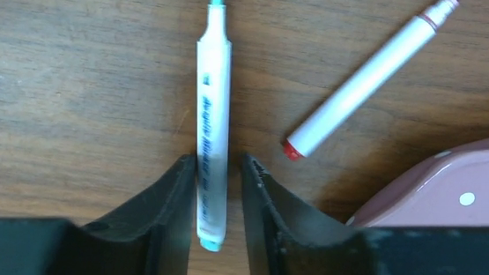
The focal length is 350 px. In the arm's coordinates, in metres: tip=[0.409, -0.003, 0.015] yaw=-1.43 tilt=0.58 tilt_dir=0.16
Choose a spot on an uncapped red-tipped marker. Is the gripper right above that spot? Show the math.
Uncapped red-tipped marker: at (367, 78)
Spot straight below the gripper: (216, 161)
Gap right in the picture ≈ 0.060 m
Gap up in the picture ≈ 0.037 m
Picture right, in the arm's axes = (cos(yaw), sin(yaw)) = (cos(-1.43), sin(-1.43)) = (0.140, -0.990)
Picture up, in the arm's axes = (-sin(yaw), cos(yaw)) = (0.990, 0.140)
Move = gap right * picture right + gap up * picture up = 0.060 * (0.140, -0.990) + 0.037 * (0.990, 0.140) = (0.045, -0.054) m
New position = tip + move = (0.409, -0.003) + (0.045, -0.054) = (0.454, -0.057) m
Length of the move = sqrt(0.045^2 + (-0.054)^2) = 0.070 m
Lined up (within 0.02 m)? 0.070 >= 0.02, so no
